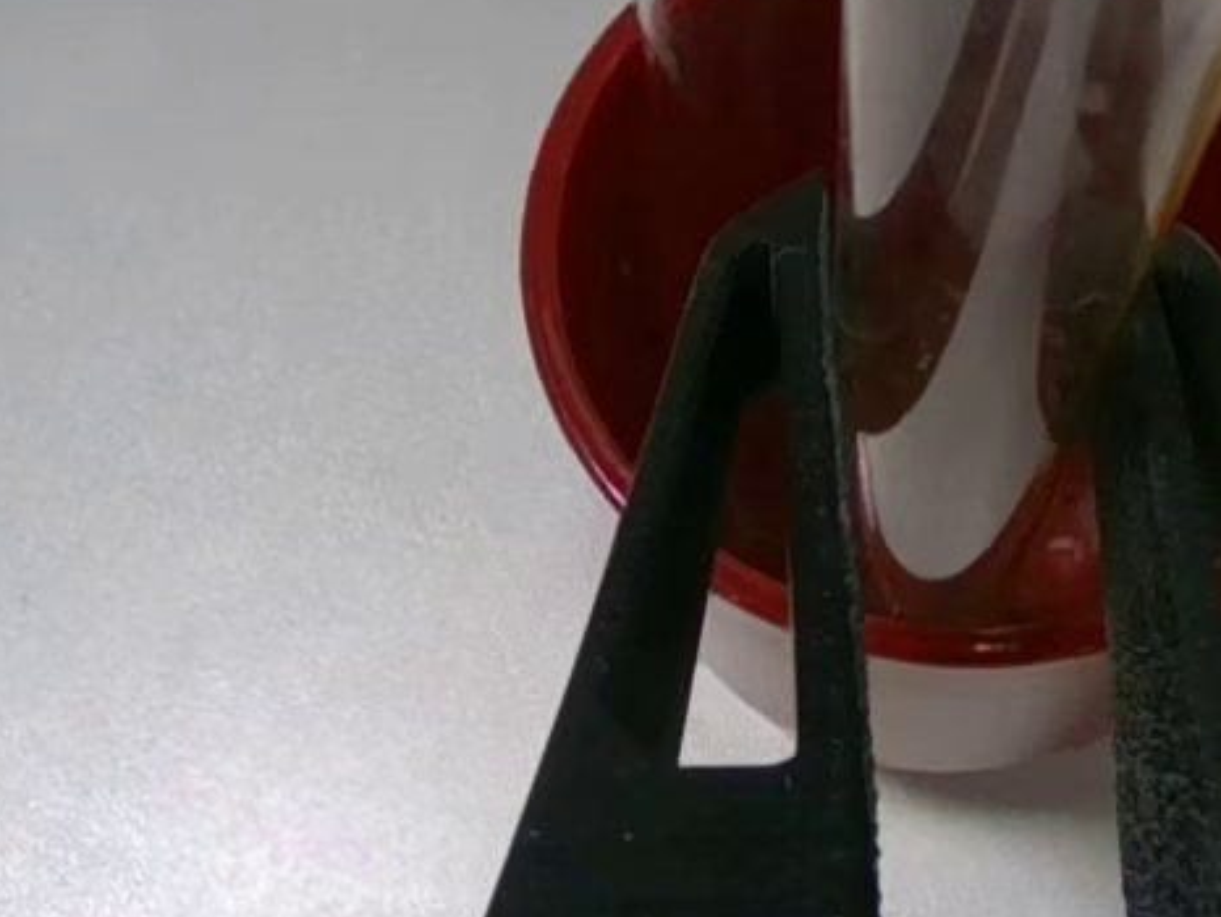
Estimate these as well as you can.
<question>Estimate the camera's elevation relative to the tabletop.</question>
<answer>It's 22.8 centimetres up.</answer>
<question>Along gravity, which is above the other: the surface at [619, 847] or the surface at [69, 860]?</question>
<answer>The surface at [619, 847] is higher.</answer>
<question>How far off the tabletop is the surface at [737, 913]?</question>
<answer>It's 14.9 centimetres up.</answer>
